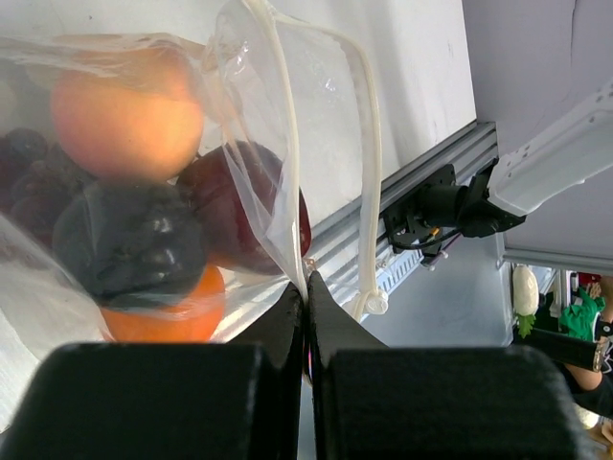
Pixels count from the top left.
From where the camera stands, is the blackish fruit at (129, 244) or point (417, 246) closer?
blackish fruit at (129, 244)

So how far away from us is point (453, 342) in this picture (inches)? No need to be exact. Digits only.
27

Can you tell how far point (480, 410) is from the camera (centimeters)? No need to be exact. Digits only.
3

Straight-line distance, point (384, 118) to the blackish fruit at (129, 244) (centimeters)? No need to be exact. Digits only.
41

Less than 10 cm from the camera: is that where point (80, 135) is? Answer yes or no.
no

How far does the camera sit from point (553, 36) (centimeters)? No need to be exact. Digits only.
61

